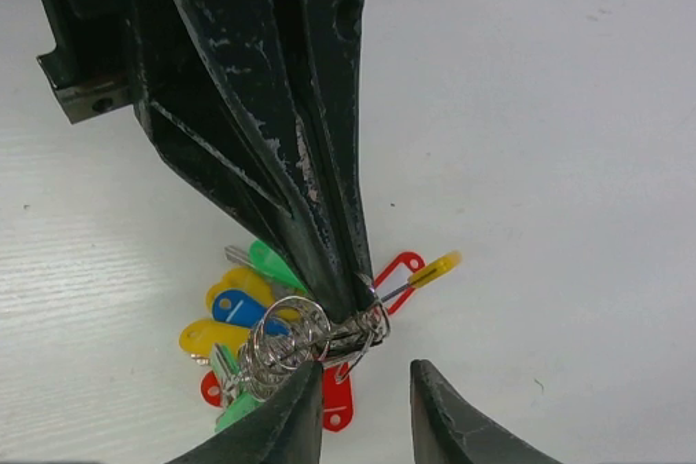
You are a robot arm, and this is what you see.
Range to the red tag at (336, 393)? 303 millimetres
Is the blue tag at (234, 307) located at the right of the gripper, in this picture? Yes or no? no
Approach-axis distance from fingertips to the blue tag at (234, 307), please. 98 millimetres
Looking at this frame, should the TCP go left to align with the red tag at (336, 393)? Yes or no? yes
